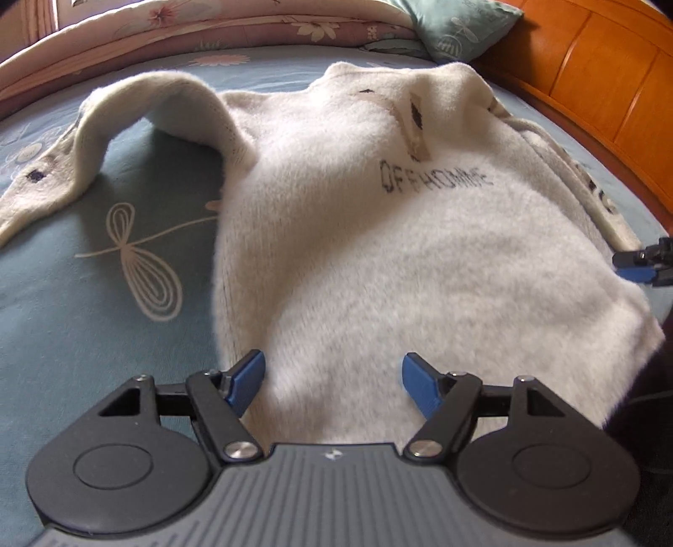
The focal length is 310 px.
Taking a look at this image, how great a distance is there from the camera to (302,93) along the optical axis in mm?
398

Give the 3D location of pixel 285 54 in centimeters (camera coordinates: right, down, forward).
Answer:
(-11.8, -56.6, 63.0)

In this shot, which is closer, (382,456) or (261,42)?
(382,456)

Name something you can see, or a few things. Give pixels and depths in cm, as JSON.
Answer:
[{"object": "blue patterned bedsheet", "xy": [84, 294], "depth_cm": 17.2}, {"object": "folded floral quilt", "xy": [210, 25], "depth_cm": 60.1}, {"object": "cream fuzzy knit sweater", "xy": [358, 235], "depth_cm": 22.5}, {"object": "green pillow", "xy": [458, 30], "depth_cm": 72.1}]

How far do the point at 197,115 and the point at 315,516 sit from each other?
29.9 centimetres

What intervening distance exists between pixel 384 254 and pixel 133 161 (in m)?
0.28

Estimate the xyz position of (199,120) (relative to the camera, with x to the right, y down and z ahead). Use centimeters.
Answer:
(-12.4, -14.9, 24.4)

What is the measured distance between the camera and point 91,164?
0.21 m

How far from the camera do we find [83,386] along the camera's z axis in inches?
5.33

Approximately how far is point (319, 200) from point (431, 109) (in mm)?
265

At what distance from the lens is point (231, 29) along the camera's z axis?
637mm

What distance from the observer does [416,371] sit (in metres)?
0.13

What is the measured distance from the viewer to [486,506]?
0.133 feet

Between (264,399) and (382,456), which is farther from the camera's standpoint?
(264,399)

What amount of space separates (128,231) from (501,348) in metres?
0.29

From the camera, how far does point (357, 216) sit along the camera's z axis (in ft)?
0.76

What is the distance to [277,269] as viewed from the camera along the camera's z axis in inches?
7.37

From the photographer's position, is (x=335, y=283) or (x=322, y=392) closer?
(x=322, y=392)
